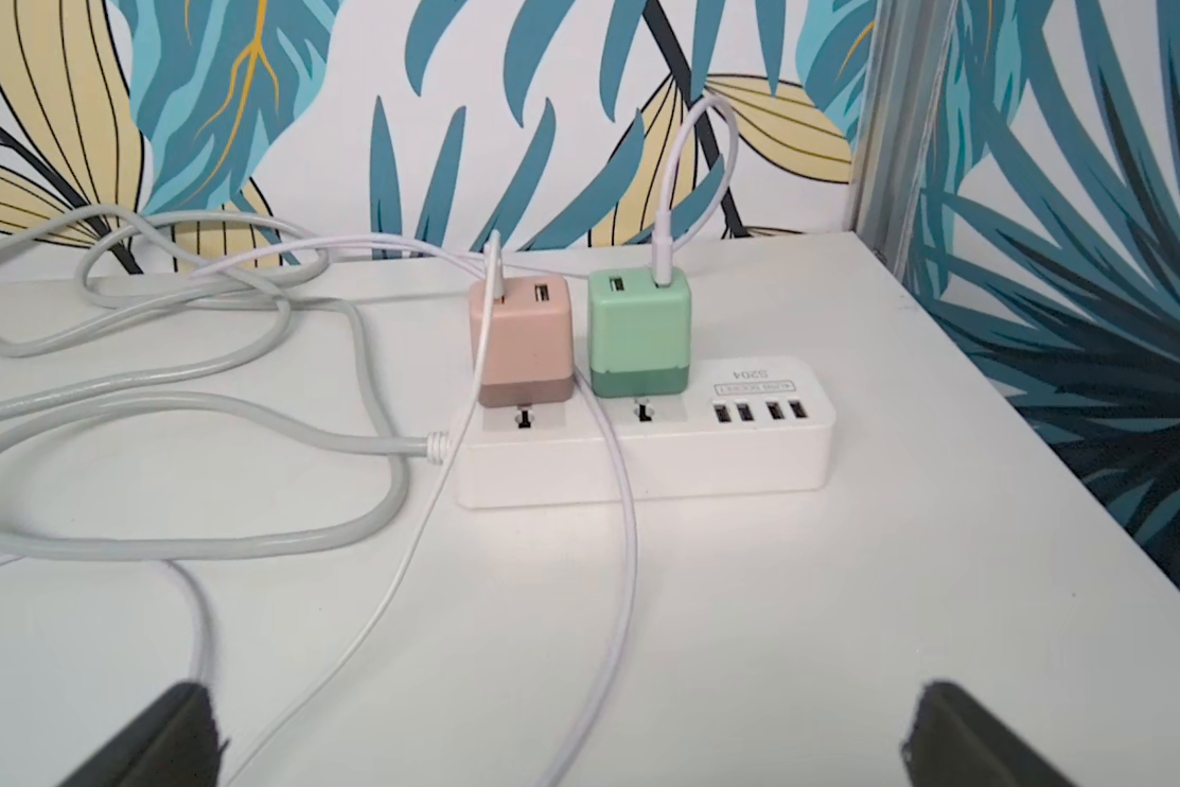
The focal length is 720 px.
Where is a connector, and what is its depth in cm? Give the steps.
Position in the image: (529, 363)
Edges: (526, 277), (526, 405)
Size in the image = 405 − 277 = 128 px
Real size ≈ 5.1 cm
Distance = focal length × real size ÷ size in the image = 720 × 5.1 ÷ 128 = 28.7 cm
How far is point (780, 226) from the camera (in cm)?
56.4
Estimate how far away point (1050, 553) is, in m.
0.274
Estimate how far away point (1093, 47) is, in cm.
35.0
